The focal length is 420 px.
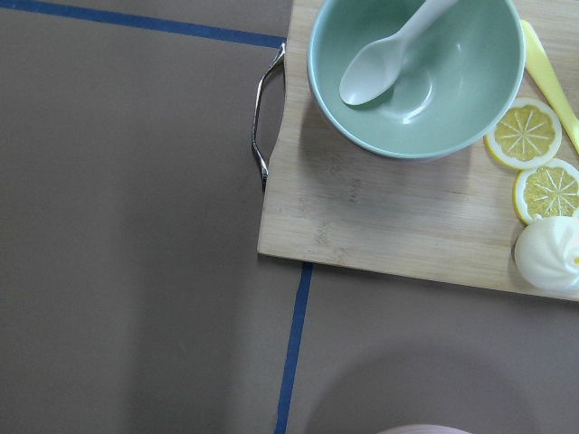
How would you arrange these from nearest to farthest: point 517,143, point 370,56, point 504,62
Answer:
1. point 504,62
2. point 370,56
3. point 517,143

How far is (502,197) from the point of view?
1.118 feet

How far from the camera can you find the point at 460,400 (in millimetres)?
347

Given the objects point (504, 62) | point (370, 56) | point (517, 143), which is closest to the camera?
point (504, 62)

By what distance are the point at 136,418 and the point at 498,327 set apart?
0.313 metres

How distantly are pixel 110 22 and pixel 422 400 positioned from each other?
1.359ft

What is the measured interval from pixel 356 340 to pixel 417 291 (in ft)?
0.213

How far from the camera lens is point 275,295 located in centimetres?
35.1

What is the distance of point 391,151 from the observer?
0.272m

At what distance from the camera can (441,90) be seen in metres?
0.318

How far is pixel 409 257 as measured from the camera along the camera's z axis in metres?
0.342

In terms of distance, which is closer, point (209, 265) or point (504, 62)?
point (504, 62)

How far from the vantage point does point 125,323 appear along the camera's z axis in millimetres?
355

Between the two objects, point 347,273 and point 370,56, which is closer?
point 370,56

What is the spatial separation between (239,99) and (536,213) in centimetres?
25.8

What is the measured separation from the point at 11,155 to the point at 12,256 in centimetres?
8.6

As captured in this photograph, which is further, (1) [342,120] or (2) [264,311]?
(2) [264,311]

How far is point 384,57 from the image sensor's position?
0.304 m

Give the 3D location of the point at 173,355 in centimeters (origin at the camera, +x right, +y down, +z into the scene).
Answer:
(-9.9, 11.9, 35.3)

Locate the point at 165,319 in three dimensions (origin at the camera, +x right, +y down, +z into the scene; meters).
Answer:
(-0.106, 0.088, 0.354)

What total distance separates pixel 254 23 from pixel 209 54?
1.82 inches

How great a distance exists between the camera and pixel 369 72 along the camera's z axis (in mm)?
310

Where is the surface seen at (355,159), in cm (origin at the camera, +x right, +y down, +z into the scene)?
(5.3, -4.6, 34.2)
